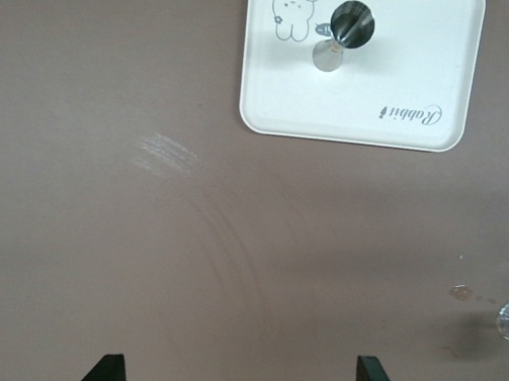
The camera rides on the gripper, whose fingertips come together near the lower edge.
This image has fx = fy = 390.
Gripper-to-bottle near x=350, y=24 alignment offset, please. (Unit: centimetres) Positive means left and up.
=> (-9.8, +25.4)
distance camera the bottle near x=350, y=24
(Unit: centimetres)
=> 40.2
